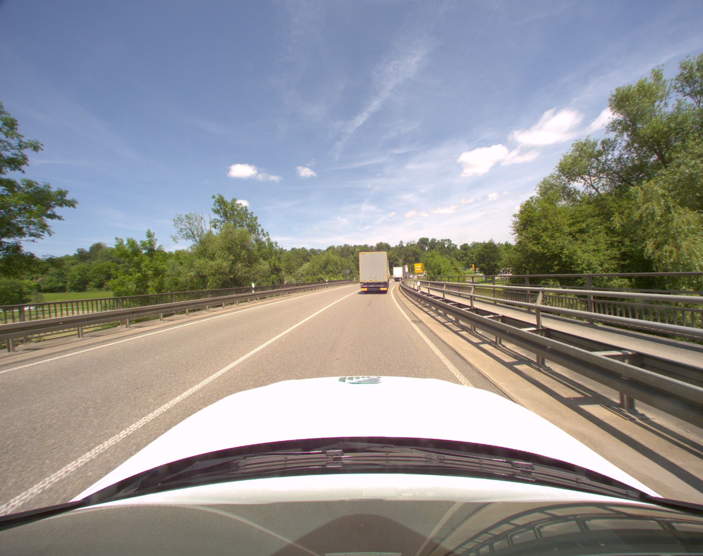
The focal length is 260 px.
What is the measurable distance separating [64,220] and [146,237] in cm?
658

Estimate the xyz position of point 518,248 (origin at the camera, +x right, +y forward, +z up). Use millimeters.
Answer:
(9653, 15641, 1623)

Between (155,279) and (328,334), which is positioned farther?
(155,279)

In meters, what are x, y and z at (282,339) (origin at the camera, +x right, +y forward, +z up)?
(-1.86, 6.57, -1.56)

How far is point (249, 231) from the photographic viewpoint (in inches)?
1155

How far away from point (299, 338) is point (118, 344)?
4410 millimetres

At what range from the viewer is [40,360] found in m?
5.22

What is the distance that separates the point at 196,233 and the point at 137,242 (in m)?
4.31

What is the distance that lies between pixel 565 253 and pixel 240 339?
15799mm

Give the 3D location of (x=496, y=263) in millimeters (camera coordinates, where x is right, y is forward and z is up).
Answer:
(9828, 18443, 916)

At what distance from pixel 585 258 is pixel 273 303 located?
16.1 meters

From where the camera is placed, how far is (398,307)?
1326 centimetres

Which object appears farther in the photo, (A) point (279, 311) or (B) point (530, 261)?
(B) point (530, 261)

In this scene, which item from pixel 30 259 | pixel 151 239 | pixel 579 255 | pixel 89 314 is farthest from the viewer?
pixel 151 239

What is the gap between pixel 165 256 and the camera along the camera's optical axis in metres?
22.5

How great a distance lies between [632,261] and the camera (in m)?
12.9

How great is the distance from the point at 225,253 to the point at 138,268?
6.49m

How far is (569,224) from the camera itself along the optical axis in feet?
52.3

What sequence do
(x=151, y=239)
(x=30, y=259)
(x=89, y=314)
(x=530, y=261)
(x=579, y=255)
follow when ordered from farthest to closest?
(x=151, y=239), (x=530, y=261), (x=30, y=259), (x=579, y=255), (x=89, y=314)

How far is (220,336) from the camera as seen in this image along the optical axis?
714 cm

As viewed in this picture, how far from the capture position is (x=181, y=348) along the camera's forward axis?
19.3ft

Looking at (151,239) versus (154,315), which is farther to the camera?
(151,239)

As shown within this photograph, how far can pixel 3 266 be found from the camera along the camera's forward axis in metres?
13.8
